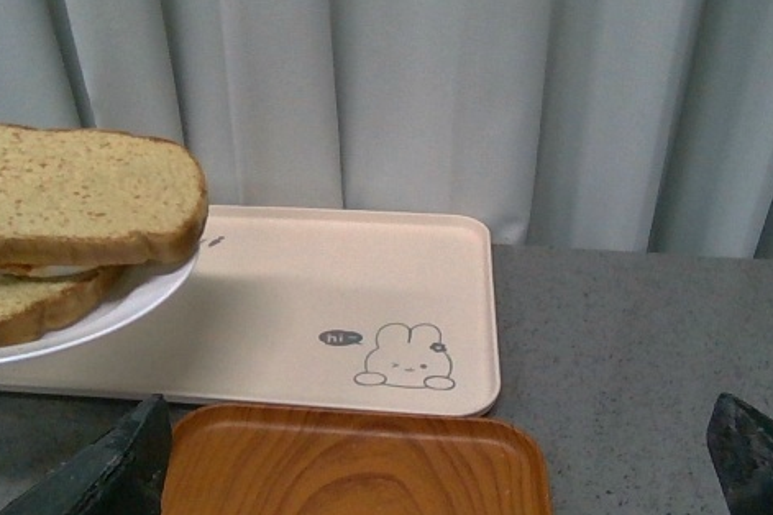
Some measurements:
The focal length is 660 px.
Current distance from fingertips to the top slice? A rough figure will do. Answer in a sentence. -> Distance is 0.32 m.
